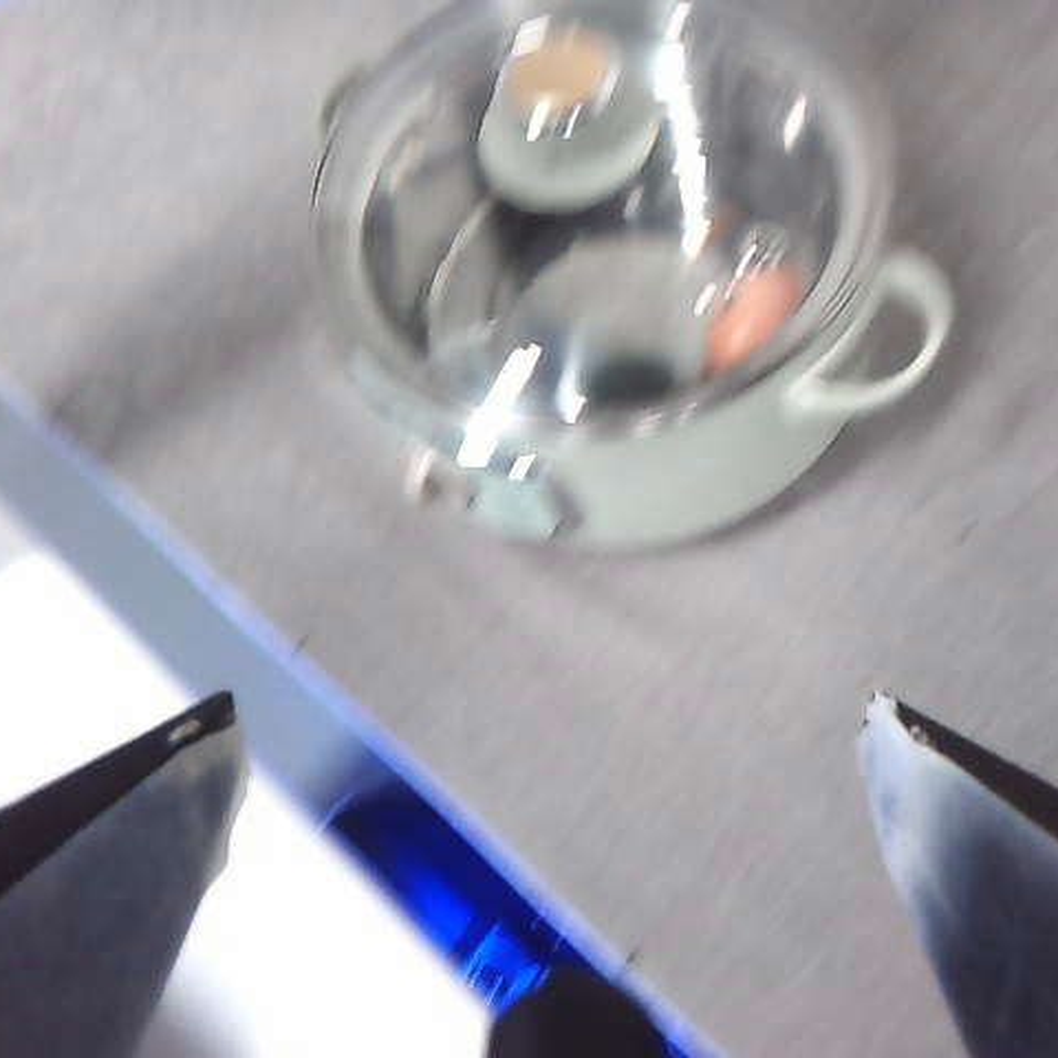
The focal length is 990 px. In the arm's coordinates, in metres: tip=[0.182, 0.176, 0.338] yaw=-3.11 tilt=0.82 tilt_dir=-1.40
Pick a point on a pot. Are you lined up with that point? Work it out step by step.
Pot: at (629, 285)
Spot straight below the gripper: (657, 909)
Gap right in the image ≈ -0.003 m
Gap up in the image ≈ 0.312 m
Image right, in the arm's axes = (cos(yaw), sin(yaw)) = (cos(-3.11), sin(-3.11)) = (-1.000, -0.032)
Image up, in the arm's axes = (-sin(yaw), cos(yaw)) = (0.032, -1.000)
Move = gap right · image right + gap up · image up = -0.003 · (-1.000, -0.032) + 0.312 · (0.032, -1.000) = (0.013, -0.312) m
Target = tip + move = (0.182, 0.176) + (0.013, -0.312) = (0.195, -0.136) m
Distance to move = √(0.013² + (-0.312)²) = 0.312 m
Lined up (within 0.02 m)? 0.312 ≥ 0.02, so no
